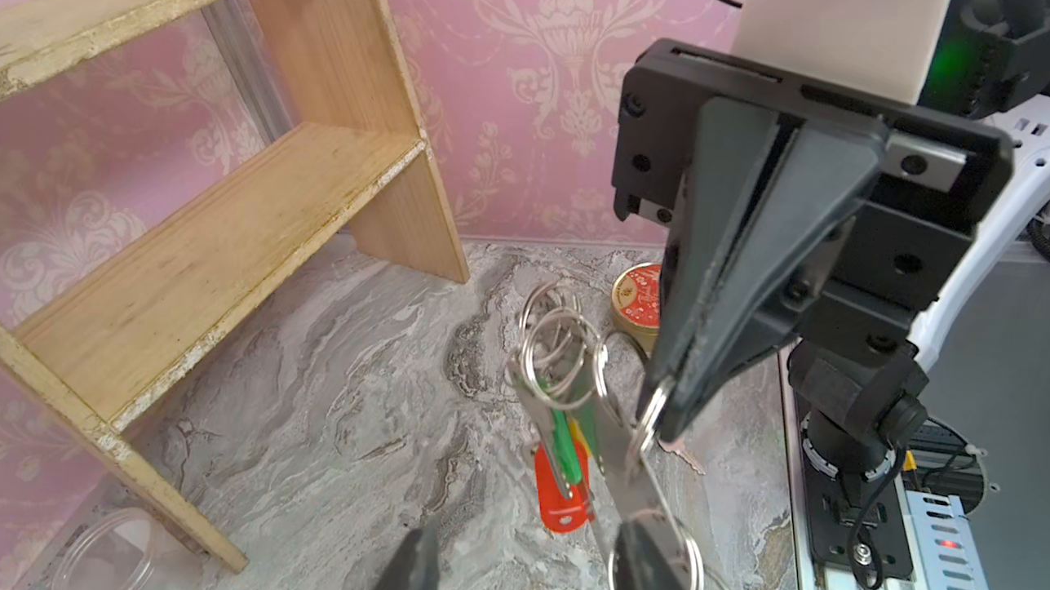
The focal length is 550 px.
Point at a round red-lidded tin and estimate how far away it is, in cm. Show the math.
Location: (633, 297)
Edge pixels: (633, 344), (636, 265)
Size in pixels = sqrt((636 - 633)^2 + (344 - 265)^2) = 79 px
True size ≈ 9.2 cm
Distance = focal length * true size / size in pixels = 550 * 9.2 / 79 = 64.1 cm
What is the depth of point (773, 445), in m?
0.516
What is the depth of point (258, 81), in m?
0.810
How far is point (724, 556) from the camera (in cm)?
45.6
